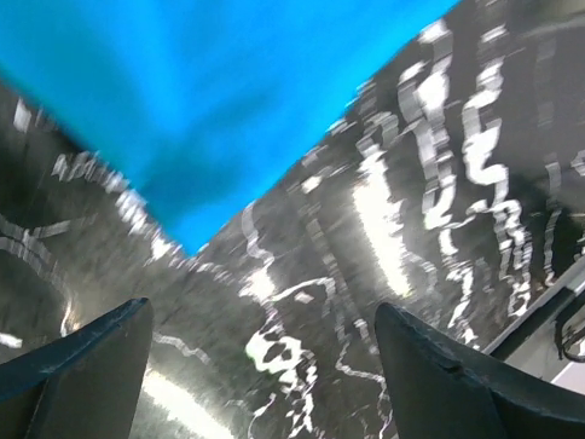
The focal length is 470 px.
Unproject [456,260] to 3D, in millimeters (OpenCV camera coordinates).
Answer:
(110, 28, 322)

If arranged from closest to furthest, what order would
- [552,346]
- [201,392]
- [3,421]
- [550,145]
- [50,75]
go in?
[3,421] < [50,75] < [201,392] < [550,145] < [552,346]

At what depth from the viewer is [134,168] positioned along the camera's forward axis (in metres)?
0.154

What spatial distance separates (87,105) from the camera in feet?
0.456

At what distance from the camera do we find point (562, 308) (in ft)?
1.497

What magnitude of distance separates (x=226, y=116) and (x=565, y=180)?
0.302 meters

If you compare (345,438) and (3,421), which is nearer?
(3,421)

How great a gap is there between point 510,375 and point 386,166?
170mm

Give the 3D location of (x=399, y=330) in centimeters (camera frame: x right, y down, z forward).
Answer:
(2.8, 2.9, 12.4)

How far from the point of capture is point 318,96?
0.547ft

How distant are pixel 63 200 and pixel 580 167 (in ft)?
1.174

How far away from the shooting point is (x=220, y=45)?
0.485 feet

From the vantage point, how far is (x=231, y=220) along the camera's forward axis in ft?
0.683

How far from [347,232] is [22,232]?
6.05 inches

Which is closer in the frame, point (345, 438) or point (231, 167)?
point (231, 167)

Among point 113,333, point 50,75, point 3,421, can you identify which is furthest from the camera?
point 50,75

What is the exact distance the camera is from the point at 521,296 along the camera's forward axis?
15.73 inches

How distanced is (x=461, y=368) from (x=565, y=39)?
27.0 centimetres

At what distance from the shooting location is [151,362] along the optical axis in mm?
214

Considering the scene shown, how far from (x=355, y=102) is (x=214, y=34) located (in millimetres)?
91

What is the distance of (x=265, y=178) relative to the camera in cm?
16.9

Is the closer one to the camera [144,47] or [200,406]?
[144,47]

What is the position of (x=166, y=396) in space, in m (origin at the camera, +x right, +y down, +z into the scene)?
(-0.063, 0.088, 0.227)
